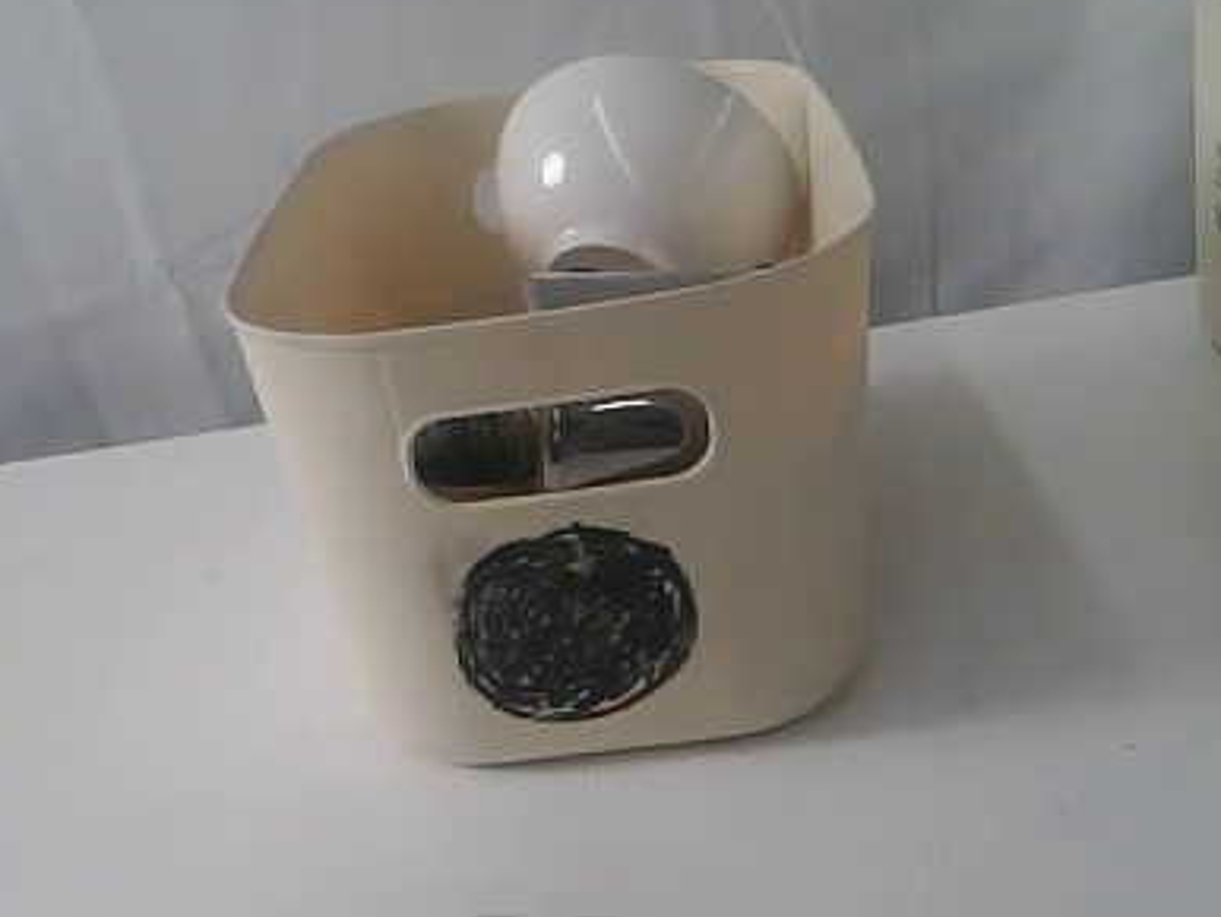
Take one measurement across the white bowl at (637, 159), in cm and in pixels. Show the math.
Physical size ≈ 10.2 cm
Opposite edges: (498, 164), (792, 164)
Size in pixels = 792 - 498 = 294 px
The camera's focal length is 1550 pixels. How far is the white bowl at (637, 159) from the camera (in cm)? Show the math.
Distance from the camera = focal length · physical size / size in pixels = 1550 · 10.2 / 294 = 53.8 cm
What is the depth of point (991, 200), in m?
0.742
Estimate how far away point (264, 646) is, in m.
0.552
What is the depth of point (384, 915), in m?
0.413
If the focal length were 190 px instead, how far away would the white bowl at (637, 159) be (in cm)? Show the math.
Distance from the camera = focal length · physical size / size in pixels = 190 · 10.2 / 294 = 6.6 cm
